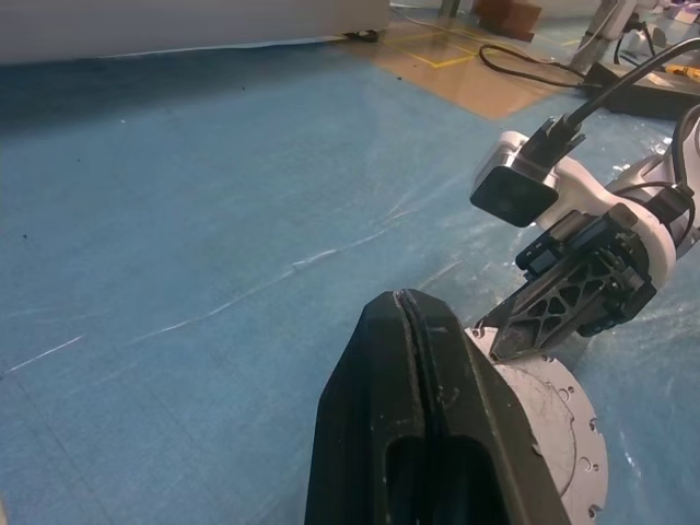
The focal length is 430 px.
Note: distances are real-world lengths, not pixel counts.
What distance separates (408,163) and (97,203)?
291 millimetres

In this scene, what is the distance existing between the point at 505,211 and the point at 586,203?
0.042 meters

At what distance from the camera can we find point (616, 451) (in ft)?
0.782

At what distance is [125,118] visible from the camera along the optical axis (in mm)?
427

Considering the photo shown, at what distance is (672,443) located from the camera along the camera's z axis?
0.249 m

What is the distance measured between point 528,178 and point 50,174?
1.162 feet

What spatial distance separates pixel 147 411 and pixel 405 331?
0.184 m

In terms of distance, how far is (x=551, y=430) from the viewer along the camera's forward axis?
17.8 centimetres

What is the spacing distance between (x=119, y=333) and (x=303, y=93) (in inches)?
16.17

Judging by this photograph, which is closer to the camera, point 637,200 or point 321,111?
point 637,200

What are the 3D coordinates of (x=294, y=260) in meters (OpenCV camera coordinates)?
(-0.042, -0.003, 0.311)

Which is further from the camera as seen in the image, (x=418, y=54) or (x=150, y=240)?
(x=418, y=54)

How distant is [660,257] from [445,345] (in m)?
0.192

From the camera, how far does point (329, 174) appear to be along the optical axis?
410 mm

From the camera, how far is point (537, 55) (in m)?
0.904

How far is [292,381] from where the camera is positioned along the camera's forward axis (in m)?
0.237

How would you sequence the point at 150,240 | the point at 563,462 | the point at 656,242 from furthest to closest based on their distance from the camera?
the point at 150,240, the point at 656,242, the point at 563,462

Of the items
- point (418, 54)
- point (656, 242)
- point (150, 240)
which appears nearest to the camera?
point (656, 242)

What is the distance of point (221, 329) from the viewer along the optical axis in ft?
0.835

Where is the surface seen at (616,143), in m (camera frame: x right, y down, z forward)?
(0.375, -0.173, 0.609)

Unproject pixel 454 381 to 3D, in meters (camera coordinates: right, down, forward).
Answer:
(0.015, 0.018, 0.066)

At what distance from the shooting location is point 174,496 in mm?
184

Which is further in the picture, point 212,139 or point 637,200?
point 212,139
